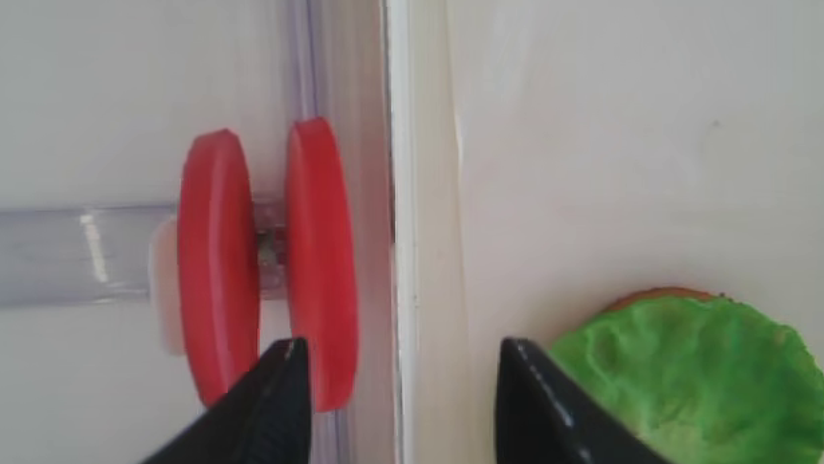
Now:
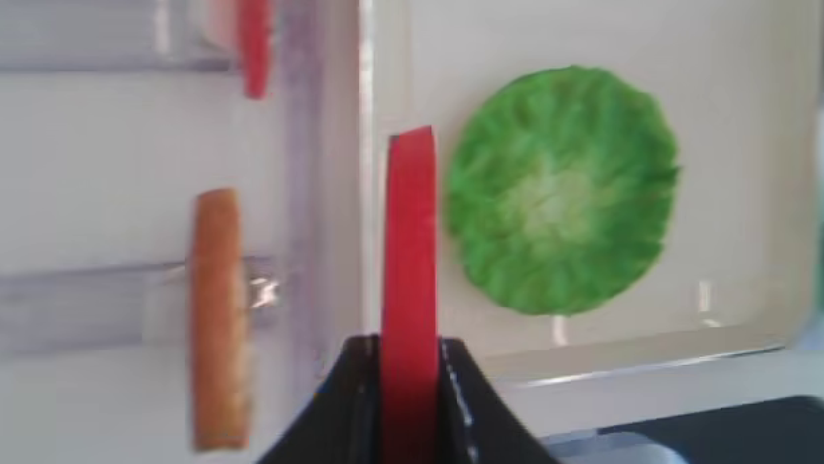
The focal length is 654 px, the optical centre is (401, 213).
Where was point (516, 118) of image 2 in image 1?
[602, 361]
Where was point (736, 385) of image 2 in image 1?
out of view
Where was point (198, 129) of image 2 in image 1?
hidden
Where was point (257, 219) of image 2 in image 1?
hidden
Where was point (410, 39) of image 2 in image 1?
[464, 240]
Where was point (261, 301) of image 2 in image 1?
out of view
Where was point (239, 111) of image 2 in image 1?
hidden
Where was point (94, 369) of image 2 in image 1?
out of view
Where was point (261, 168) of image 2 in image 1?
hidden
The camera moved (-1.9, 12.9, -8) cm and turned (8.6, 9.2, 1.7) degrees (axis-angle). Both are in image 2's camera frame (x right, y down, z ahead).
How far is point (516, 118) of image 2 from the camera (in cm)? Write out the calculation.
Match in image 1: (602, 361)
Lens distortion: small
Corrected for the turn = (602, 361) rotated by (-8.6, -9.2, -1.7) degrees = (504, 457)
Shift in y = 457 - 118 = 339 px
Pixels from centre = 457 - 213 = 244 px
Depth = (focal length × move down - pixels from centre × move ahead) / shift = (654 × 12.9 - 244 × (-8)) / 339 = (8436.6 - (-1952)) / 339 = 10388.6 / 339 = 30.6 cm
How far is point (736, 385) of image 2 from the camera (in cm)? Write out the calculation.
Match in image 1: out of view, so can't triangulate
Estimated depth ≈ 37.0 cm
